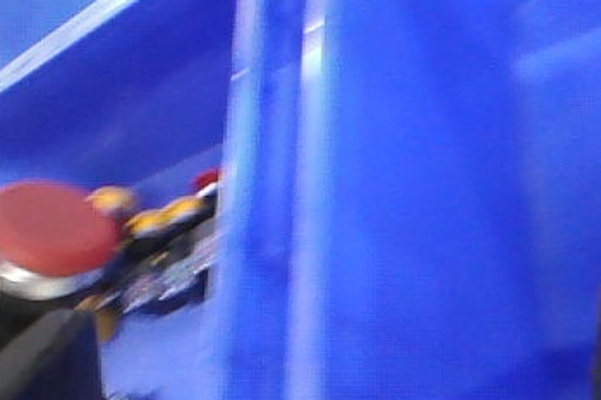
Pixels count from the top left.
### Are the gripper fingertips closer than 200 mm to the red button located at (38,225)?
Yes.

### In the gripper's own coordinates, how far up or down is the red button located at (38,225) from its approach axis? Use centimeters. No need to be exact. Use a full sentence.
The TCP, moving up or down in the tool frame to center on the red button located at (38,225), needs to go 4 cm down.

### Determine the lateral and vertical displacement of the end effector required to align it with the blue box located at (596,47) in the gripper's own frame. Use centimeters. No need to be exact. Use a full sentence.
In the gripper's frame, pointing the fingers straight at the blue box located at (596,47) calls for a shift of 14 cm to the right and 5 cm down.

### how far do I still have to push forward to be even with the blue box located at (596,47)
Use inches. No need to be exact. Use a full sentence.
Measured along the approach axis, the fingertips are short of the blue box located at (596,47) by 13 in.

